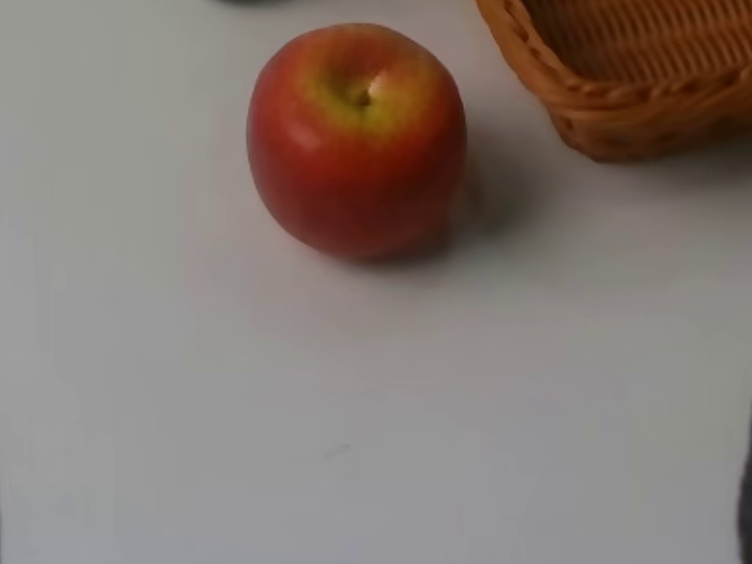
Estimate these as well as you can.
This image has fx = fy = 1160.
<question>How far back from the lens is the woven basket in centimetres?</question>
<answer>39.1 centimetres.</answer>
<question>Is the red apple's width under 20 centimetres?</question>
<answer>Yes.</answer>
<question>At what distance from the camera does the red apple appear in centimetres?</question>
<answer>37.6 centimetres.</answer>
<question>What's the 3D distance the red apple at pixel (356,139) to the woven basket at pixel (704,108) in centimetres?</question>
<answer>11.8 centimetres.</answer>
